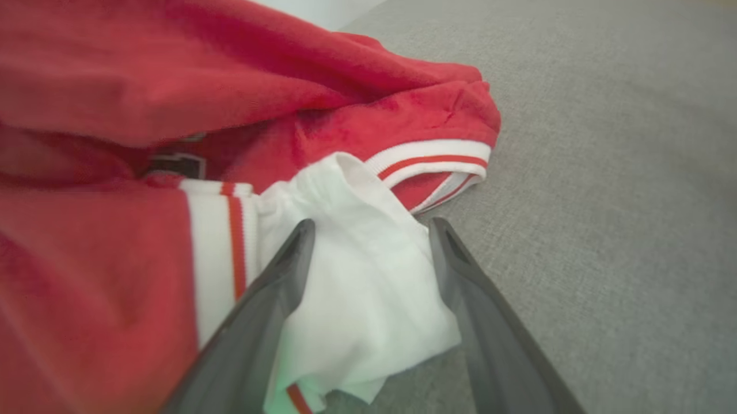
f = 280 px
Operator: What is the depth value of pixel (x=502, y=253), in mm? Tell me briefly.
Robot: Roughly 123 millimetres from the viewpoint.
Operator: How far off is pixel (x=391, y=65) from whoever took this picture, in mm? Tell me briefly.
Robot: The camera is 131 millimetres from pixel (x=391, y=65).
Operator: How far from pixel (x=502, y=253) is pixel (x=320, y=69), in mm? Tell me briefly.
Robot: roughly 115 millimetres
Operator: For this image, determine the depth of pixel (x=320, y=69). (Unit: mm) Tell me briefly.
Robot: Close to 122 millimetres.
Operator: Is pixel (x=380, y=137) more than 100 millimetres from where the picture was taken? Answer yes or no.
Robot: yes
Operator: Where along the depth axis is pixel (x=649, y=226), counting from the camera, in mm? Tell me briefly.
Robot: Pixel (x=649, y=226) sits about 124 millimetres away.
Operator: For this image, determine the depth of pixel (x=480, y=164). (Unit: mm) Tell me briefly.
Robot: Looks like 130 millimetres.
